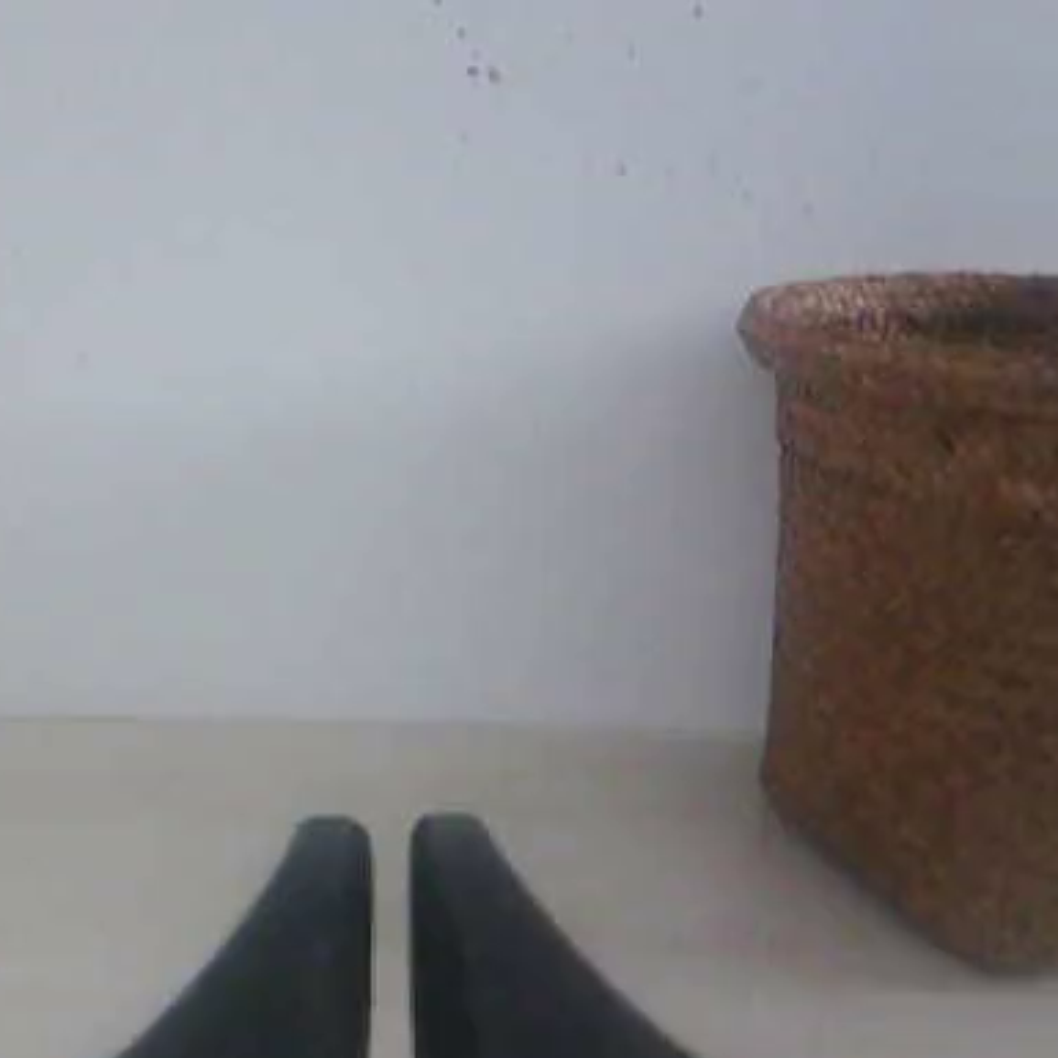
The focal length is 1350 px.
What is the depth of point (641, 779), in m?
0.669
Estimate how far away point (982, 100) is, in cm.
59.1
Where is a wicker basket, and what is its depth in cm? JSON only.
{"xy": [1031, 608], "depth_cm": 45.9}
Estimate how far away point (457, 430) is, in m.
0.653
